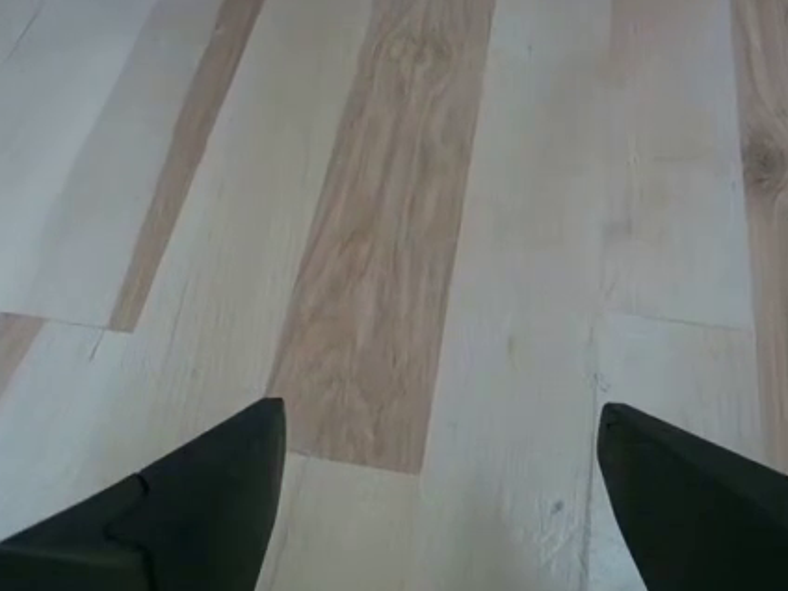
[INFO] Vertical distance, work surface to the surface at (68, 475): 0.0 cm.
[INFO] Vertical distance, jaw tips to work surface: 5.3 cm.
